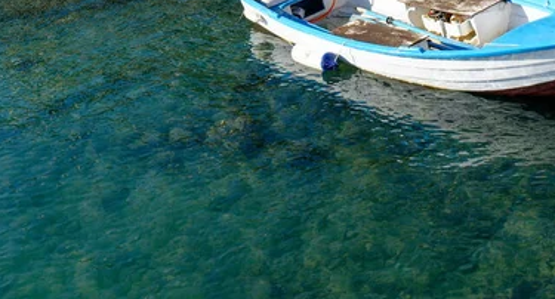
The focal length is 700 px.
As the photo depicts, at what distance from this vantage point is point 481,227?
16322 mm

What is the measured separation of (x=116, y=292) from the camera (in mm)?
15971

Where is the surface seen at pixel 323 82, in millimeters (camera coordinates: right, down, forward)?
(1543, -2269, 23669)

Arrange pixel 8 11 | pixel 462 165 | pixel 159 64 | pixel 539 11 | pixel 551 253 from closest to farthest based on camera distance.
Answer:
pixel 551 253, pixel 462 165, pixel 539 11, pixel 159 64, pixel 8 11

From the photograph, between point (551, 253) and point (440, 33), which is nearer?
point (551, 253)

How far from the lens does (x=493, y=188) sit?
57.3 feet

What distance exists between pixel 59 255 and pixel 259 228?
499cm

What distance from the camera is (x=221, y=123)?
21848 millimetres

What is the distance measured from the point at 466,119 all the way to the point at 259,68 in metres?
7.99

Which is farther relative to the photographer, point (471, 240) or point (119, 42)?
point (119, 42)

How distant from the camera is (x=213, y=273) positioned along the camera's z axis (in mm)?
16124

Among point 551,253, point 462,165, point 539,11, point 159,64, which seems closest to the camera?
point 551,253

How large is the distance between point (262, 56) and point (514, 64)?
9.64 m

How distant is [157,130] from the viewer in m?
22.1

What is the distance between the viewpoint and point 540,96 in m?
20.7

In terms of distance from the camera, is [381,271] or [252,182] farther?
[252,182]

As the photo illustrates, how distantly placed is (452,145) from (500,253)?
4581 millimetres

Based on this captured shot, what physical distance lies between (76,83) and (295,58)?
27.0 feet

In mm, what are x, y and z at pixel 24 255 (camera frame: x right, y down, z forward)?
(-6313, 2639, 17461)

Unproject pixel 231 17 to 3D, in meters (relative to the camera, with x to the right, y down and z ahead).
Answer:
(-1.97, -5.67, 29.96)

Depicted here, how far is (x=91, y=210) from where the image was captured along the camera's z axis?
1878 centimetres

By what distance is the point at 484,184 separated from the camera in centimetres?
1766

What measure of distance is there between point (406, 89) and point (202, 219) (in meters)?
8.47
